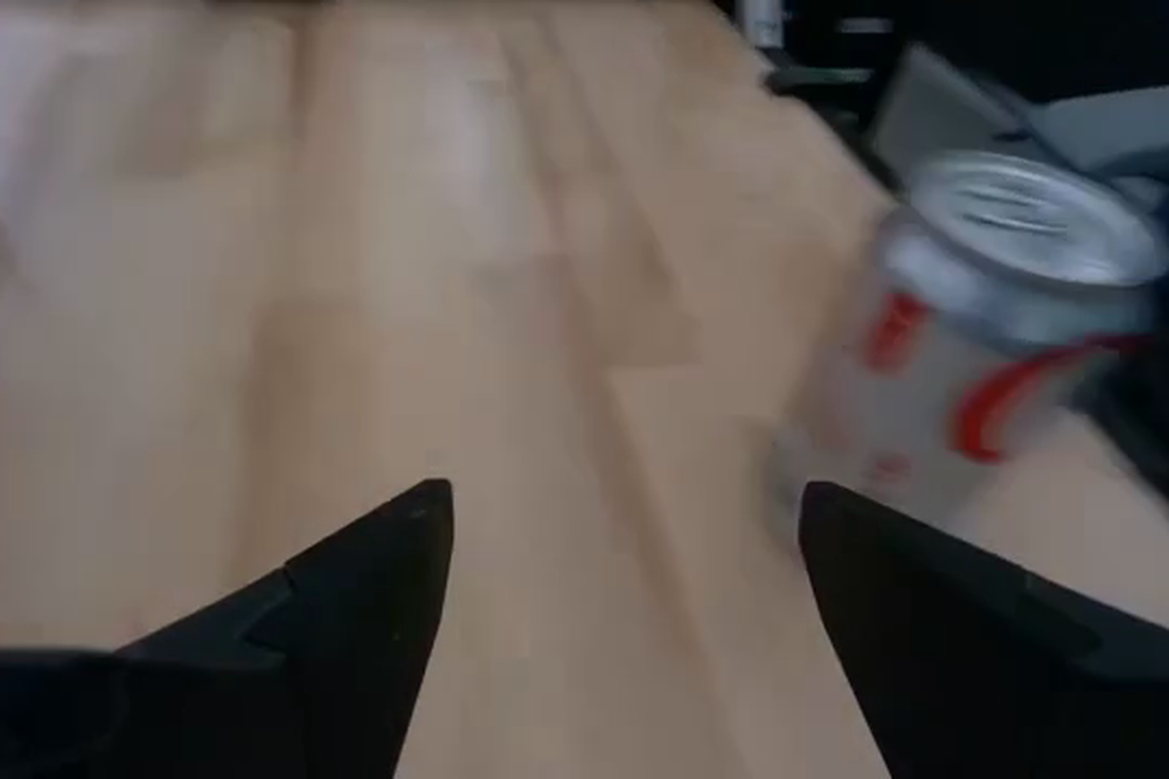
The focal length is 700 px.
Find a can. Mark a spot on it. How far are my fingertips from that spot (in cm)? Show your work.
Where the fingertips would meet: at (633, 516), depth ≈ 11.0 cm
Can: at (994, 304), depth ≈ 15.4 cm
Forward = object depth − fingertip depth = 15.4 − 11.0 = 4.4 cm
Right of the fingertips ≈ 8.4 cm
Down from the fingertips ≈ -3.9 cm
Total distance = √(forward² + right² + down²) = √(4.4² + 8.4² + (-3.9)²) = 10.3 cm
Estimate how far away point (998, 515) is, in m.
0.259
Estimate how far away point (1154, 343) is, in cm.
28.3
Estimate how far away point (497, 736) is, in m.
0.194
